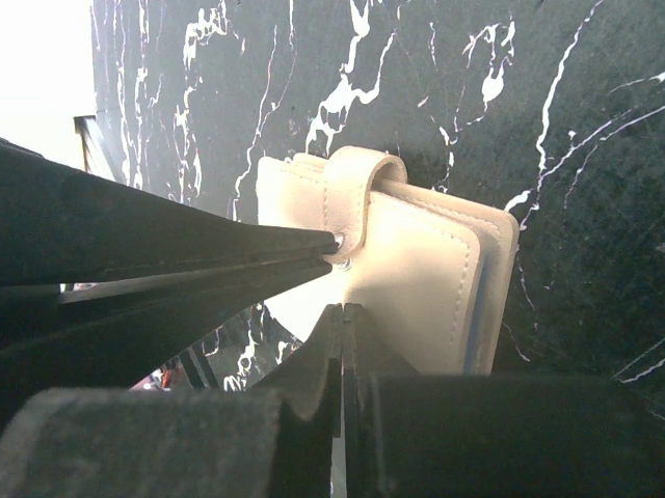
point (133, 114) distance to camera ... 38.7 cm
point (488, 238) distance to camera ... 10.8 cm
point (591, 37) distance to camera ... 9.2 cm
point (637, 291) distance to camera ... 9.3 cm
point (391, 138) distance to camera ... 14.5 cm
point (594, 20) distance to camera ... 9.1 cm
